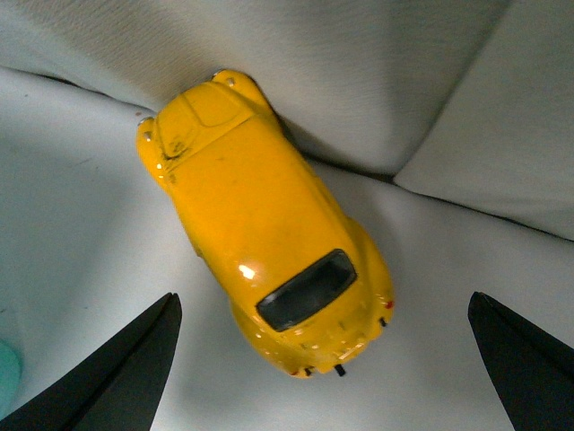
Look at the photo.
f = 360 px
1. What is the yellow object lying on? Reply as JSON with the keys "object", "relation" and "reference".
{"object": "yellow toy car", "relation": "on", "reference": "pale grey surface"}
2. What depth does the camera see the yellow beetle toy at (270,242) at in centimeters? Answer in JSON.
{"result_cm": 8.9}
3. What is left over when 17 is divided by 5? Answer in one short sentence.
The remainder is 2.
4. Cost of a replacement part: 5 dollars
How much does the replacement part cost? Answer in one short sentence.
The replacement part costs 5 dollars.
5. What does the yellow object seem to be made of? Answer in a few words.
Shiny hard plastic
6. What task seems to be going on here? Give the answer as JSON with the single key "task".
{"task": "picking up the yellow toy car with the gripper"}
